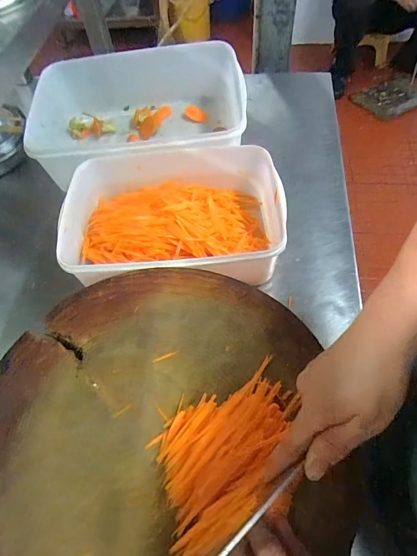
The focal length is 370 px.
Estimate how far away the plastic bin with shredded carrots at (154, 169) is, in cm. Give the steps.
Opposite edges: (59, 214), (287, 214)
True size ≈ 36.7 cm
Apparent size = 287 − 59 = 228 px
Distance = focal length × true size / apparent size = 370 × 36.7 / 228 = 59.6 cm
